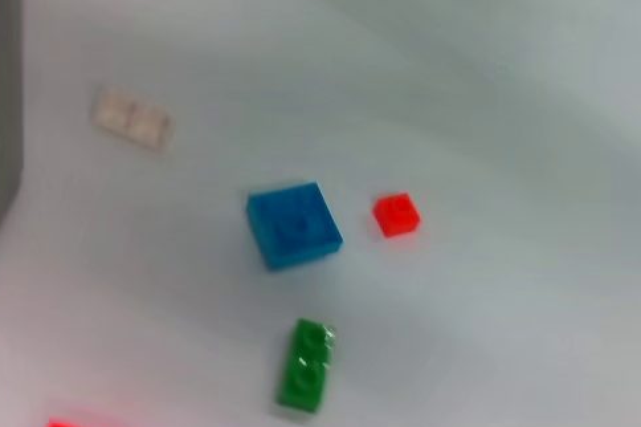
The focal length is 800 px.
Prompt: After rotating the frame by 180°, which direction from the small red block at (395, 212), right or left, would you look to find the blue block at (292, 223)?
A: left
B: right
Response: B: right

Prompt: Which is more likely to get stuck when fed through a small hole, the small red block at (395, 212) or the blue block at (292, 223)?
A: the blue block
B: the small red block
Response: A: the blue block

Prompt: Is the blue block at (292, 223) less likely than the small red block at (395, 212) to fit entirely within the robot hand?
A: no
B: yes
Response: B: yes

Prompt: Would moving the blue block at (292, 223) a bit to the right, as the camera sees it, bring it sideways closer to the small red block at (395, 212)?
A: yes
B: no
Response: A: yes

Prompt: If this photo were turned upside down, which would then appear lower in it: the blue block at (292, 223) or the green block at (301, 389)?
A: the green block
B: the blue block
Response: B: the blue block

